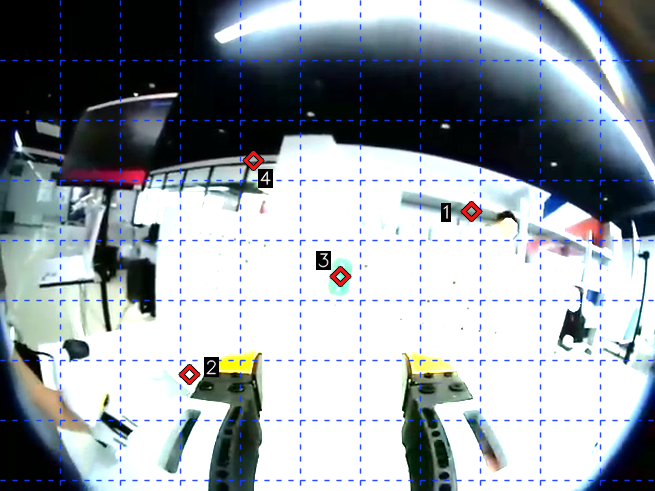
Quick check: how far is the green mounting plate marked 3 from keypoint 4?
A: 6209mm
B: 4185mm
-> B: 4185mm
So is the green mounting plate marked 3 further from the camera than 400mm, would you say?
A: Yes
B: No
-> B: No
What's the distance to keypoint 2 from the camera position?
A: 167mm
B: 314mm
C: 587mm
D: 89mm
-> B: 314mm
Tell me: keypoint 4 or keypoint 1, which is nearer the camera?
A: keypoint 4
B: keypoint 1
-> B: keypoint 1
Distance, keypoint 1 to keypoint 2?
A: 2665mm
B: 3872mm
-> A: 2665mm
